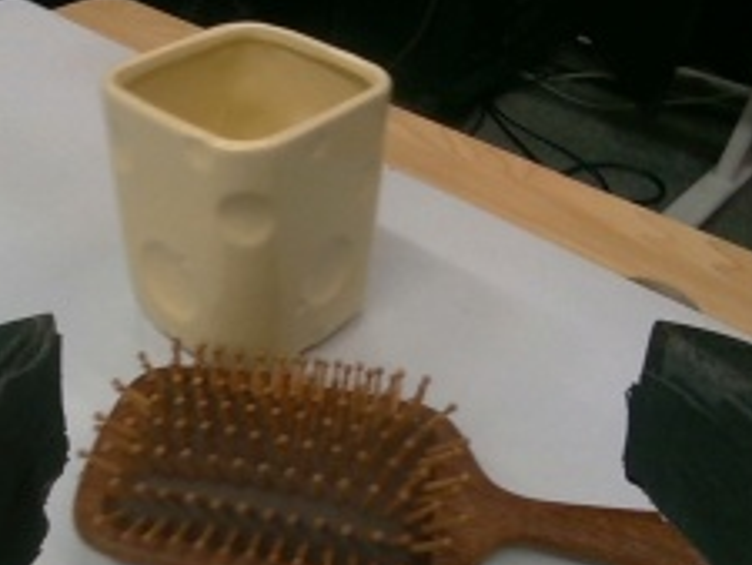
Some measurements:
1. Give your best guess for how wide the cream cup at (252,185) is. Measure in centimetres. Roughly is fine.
10 cm
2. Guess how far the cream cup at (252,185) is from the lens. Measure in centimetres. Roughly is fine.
22 cm
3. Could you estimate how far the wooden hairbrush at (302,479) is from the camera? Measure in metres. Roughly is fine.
0.22 m
